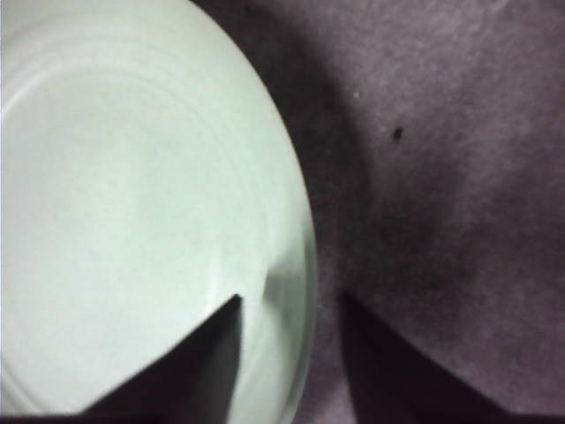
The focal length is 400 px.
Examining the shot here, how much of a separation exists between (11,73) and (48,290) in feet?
0.290

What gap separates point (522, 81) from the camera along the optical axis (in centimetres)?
10.9

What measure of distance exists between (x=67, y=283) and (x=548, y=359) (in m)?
0.170

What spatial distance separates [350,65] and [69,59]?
0.351ft

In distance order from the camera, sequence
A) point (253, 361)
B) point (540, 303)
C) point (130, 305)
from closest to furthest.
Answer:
point (540, 303), point (253, 361), point (130, 305)

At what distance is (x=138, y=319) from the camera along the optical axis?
151 millimetres

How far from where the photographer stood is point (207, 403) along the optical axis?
0.087 metres

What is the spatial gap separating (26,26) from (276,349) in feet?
0.477

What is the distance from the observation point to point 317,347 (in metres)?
0.132

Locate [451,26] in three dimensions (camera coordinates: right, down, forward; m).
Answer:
(0.046, -0.052, 0.114)

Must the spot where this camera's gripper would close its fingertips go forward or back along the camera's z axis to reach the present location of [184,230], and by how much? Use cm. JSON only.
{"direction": "forward", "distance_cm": 2.0}

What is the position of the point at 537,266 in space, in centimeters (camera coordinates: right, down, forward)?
(6.7, 1.5, 10.9)

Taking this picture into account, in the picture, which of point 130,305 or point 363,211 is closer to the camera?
point 363,211

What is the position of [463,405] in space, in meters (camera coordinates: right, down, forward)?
(0.029, 0.033, 0.068)

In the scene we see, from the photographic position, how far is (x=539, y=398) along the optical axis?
110 mm

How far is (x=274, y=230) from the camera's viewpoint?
0.123 m

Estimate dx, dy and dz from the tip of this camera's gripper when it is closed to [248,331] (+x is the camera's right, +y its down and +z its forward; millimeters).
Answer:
(-15, 10, 9)

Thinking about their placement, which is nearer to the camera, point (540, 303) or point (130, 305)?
point (540, 303)

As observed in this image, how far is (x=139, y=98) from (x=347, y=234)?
0.090 m

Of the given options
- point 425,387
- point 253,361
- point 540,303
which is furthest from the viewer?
point 253,361

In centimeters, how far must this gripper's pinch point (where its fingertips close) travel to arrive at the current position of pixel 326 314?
1.4

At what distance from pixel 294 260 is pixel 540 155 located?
73mm

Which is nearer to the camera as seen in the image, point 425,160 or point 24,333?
point 425,160

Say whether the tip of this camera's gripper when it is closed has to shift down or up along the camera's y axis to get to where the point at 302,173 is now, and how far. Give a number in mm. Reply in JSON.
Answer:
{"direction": "up", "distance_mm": 42}

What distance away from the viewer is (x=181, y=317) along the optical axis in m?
0.144

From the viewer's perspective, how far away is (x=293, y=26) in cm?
13.0

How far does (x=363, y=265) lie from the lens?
0.125 metres
